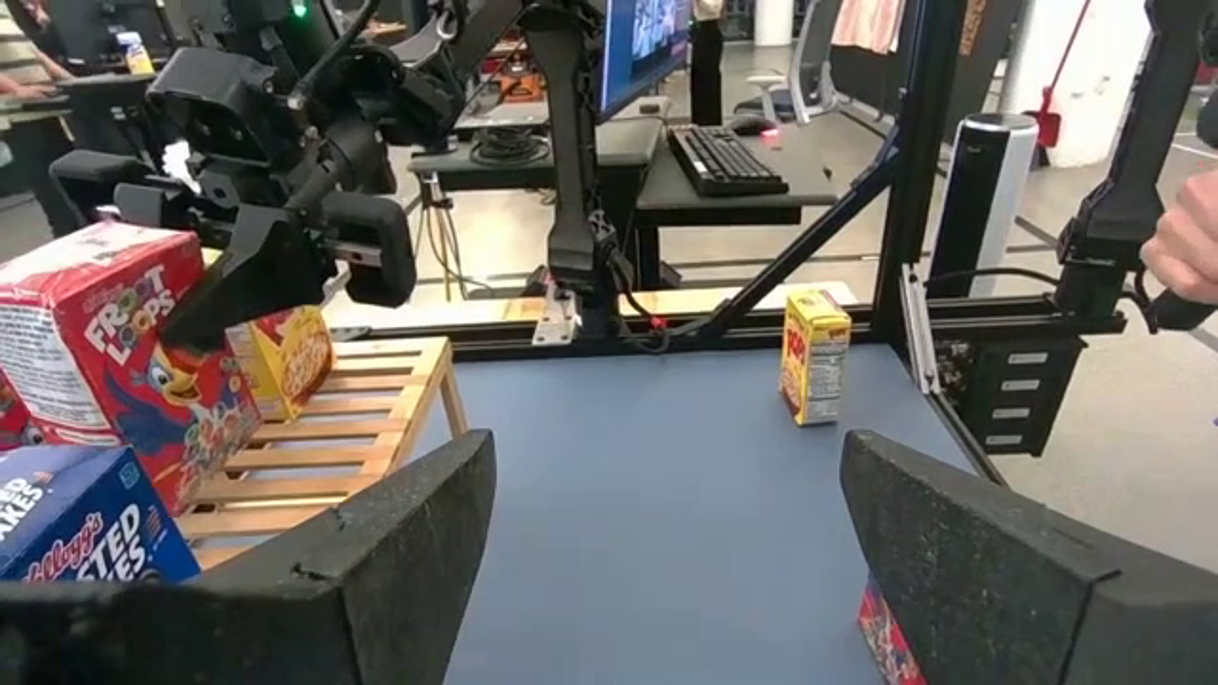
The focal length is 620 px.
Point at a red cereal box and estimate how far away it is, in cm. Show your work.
Position in the image: (111, 389)
Endpoints: (75, 234), (171, 510)
Span in the image = √((171 - 75)² + (510 - 234)²) = 292 px
True span ≈ 12.7 cm
Depth = focal length × true span / span in the image = 620 × 12.7 / 292 = 27.0 cm
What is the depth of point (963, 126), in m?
1.376
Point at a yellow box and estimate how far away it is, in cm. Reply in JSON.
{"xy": [280, 343], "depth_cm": 39.8}
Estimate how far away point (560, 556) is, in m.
0.514
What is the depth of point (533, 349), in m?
0.780
